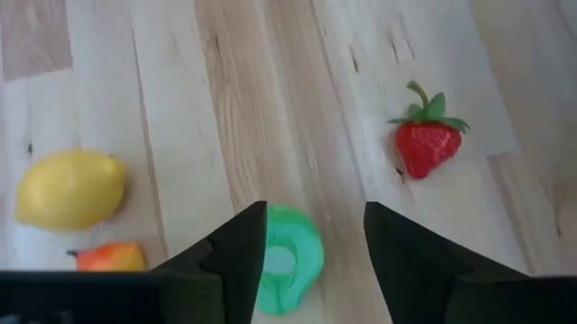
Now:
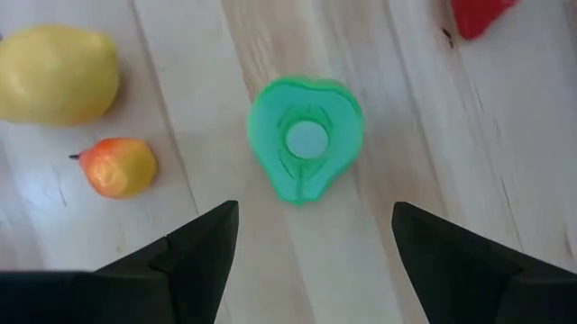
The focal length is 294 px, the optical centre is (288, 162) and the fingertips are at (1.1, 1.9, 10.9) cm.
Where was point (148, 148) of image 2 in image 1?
[140, 252]
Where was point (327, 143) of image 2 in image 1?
[296, 264]
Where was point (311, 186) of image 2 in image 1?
[288, 298]
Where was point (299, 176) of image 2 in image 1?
[277, 292]
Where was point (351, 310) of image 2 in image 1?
out of view
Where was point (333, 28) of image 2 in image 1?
[307, 162]
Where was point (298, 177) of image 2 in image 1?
[276, 292]
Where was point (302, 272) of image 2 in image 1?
out of view
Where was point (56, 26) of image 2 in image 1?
[81, 153]
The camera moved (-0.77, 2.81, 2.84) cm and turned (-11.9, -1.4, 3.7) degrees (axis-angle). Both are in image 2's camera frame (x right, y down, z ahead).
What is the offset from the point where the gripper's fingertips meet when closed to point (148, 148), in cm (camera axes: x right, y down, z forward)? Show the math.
Same point in image 1: (140, 252)
Lens distortion: small
Without the rotation = (140, 252) rotated by (11.9, 1.4, -3.7) degrees = (159, 196)
Shift in y = 196 - 148 = 48 px
Pixels from centre = 196 - 162 = 34 px
Depth = (focal length · move down - pixels from centre · move ahead) / shift = (294 · 2.81 - 34 · 2.84) / 48 = (826.14 - 96.56) / 48 = 729.58 / 48 = 15.2 cm
Right of the camera = (x - centre x) · depth / focal length = (148 - 288) · 15.2 / 294 = -7.2 cm
Down from the camera = (y - centre y) · depth / focal length = (148 - 162) · 15.2 / 294 = -0.7 cm
Offset = (right, down, depth) - fingertips = (-7.2, -0.7, 15.2) - (1.1, 1.9, 10.9) = (-8.3, -2.6, 4.3) cm
Between the fingers? no
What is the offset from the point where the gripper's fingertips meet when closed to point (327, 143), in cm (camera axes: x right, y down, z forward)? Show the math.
Same point in image 1: (296, 264)
Lens distortion: small
Without the rotation = (296, 264) rotated by (11.9, 1.4, -3.7) degrees = (307, 199)
Shift in y = 199 - 143 = 56 px
Pixels from centre = 199 - 162 = 37 px
Depth = (focal length · move down - pixels from centre · move ahead) / shift = (294 · 2.81 - 37 · 2.84) / 56 = (826.14 - 105.08) / 56 = 721.06 / 56 = 12.9 cm
Right of the camera = (x - centre x) · depth / focal length = (327 - 288) · 12.9 / 294 = 1.7 cm
Down from the camera = (y - centre y) · depth / focal length = (143 - 162) · 12.9 / 294 = -0.8 cm
Offset = (right, down, depth) - fingertips = (1.7, -0.8, 12.9) - (1.1, 1.9, 10.9) = (0.6, -2.7, 2.0) cm
Between the fingers? no
